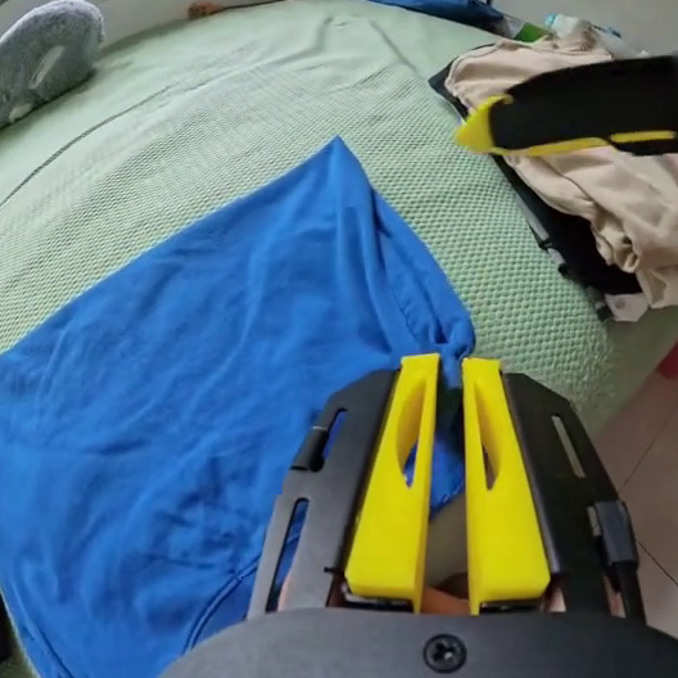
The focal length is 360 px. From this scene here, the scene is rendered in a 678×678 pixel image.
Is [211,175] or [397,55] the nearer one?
[211,175]

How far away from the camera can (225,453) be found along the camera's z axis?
258 millimetres

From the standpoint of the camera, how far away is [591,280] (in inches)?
11.81

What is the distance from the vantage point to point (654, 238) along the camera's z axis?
0.210 m

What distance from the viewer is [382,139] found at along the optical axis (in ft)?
1.477

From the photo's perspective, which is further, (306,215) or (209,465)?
(306,215)

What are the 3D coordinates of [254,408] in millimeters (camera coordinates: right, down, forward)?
(-65, 51, 272)

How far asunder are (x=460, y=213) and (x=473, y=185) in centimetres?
6.0

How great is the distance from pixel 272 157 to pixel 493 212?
28.7 cm

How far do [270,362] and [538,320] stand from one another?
0.810 feet

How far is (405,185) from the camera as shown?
1.307 ft

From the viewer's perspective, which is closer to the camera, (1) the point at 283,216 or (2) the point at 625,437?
(1) the point at 283,216

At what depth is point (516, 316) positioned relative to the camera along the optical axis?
0.310 metres

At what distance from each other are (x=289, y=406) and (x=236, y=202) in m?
0.242

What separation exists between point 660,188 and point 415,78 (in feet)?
1.653

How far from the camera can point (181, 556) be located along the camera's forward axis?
226mm

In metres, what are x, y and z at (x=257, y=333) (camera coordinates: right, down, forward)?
(-0.068, -0.005, 0.305)

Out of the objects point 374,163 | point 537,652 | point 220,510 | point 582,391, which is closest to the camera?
point 537,652

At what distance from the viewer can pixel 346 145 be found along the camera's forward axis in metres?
0.416

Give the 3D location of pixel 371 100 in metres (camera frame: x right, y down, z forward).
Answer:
(0.027, -0.380, 0.518)

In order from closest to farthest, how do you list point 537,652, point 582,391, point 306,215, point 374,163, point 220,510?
point 537,652 < point 220,510 < point 582,391 < point 306,215 < point 374,163

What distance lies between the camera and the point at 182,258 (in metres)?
0.360

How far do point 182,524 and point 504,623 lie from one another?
25.7 centimetres
